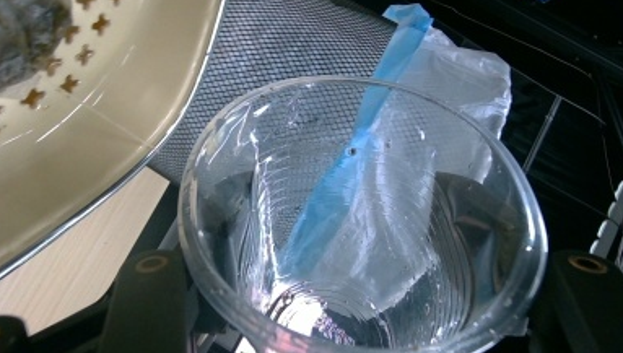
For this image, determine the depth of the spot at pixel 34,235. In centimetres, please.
Around 9.8 cm
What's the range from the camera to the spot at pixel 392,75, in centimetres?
Around 20.6 cm
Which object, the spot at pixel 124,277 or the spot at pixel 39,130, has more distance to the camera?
The spot at pixel 39,130
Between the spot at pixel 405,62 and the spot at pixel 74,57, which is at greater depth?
The spot at pixel 405,62
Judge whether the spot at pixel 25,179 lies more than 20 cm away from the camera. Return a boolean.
False
